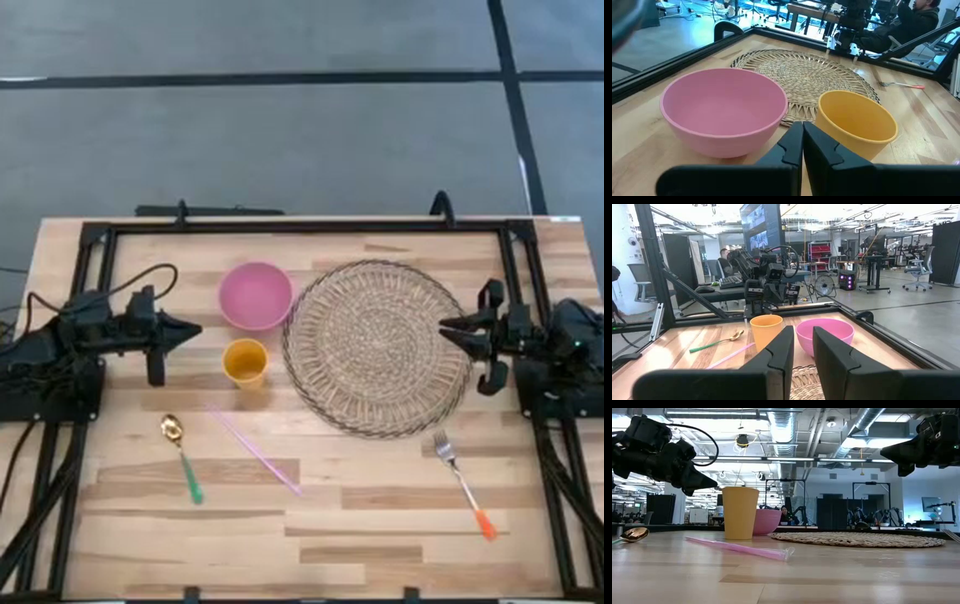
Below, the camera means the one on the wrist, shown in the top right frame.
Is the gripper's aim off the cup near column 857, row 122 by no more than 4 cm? No.
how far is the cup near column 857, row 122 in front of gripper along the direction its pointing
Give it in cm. 10.0
